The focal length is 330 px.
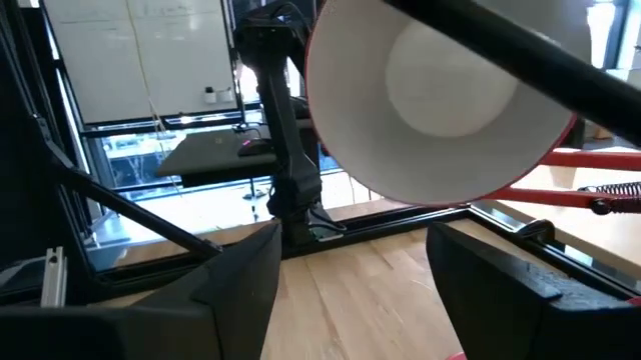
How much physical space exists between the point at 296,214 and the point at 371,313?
0.735ft

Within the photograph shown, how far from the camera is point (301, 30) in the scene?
0.49m

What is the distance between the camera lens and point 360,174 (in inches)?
6.34

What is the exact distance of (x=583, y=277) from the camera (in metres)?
0.48

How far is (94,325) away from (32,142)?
577 mm

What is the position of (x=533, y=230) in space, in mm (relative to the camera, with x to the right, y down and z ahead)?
(373, 89, 579)

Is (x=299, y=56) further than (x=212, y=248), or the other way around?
(x=212, y=248)

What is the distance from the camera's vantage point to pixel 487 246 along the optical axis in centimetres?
8.5

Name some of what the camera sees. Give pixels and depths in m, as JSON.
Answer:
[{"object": "lightbulb", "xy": [448, 89], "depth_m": 0.168}]

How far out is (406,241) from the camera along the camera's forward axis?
63.7 cm

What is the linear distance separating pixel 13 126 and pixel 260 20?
1.239ft

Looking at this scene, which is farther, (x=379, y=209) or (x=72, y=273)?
(x=379, y=209)

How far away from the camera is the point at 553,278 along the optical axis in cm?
6.6

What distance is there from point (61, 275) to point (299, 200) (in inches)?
14.93

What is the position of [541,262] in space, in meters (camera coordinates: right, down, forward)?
(0.356, 0.134, 0.532)

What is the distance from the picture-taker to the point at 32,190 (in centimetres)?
46.8

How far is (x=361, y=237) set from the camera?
65.1cm

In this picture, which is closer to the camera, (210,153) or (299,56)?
(299,56)
